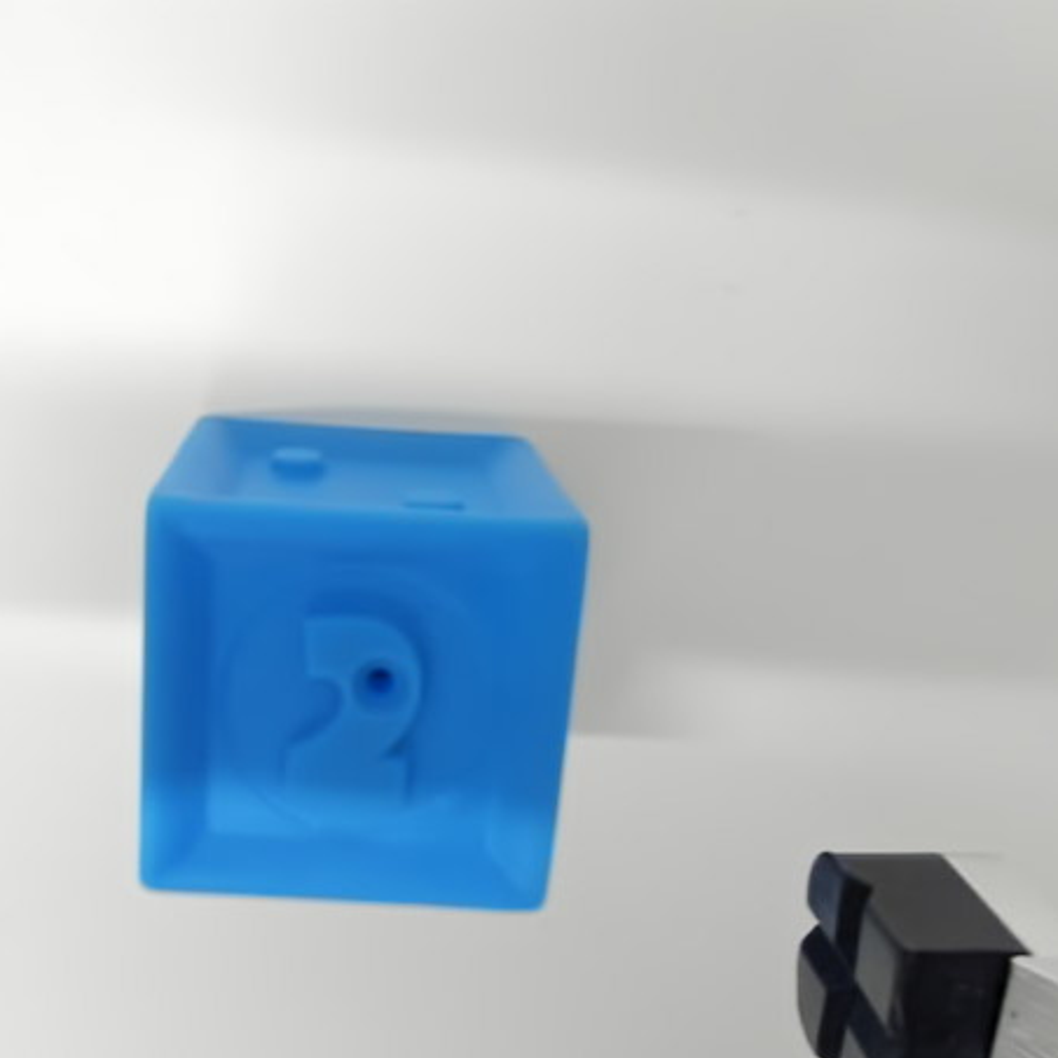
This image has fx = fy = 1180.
### will need to grip the blue cube near [366, 591], how wide is it
(Unit: inches) Just the number.
2.1

### How far into the scene is the blue cube near [366, 591], counting from the camera in inches? Just the number.
5.7

